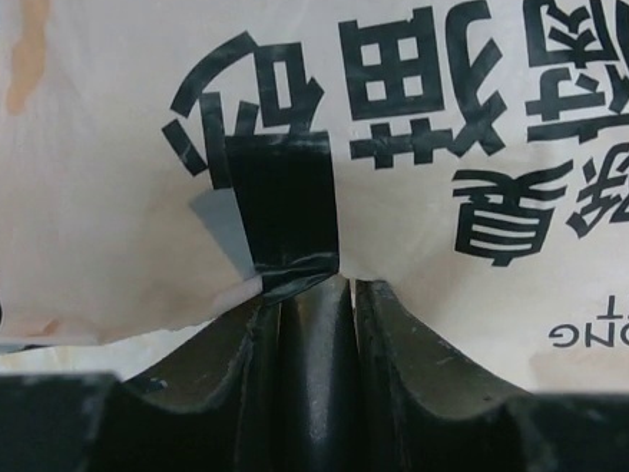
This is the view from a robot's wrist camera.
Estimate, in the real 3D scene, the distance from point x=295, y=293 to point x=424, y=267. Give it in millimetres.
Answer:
29 millimetres
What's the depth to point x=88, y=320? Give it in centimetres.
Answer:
11.8 centimetres
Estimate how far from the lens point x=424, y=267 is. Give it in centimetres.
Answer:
12.3 centimetres
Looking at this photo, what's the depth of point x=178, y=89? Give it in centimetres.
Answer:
10.1 centimetres
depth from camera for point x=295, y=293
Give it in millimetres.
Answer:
123 millimetres
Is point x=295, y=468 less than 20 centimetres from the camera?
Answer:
yep
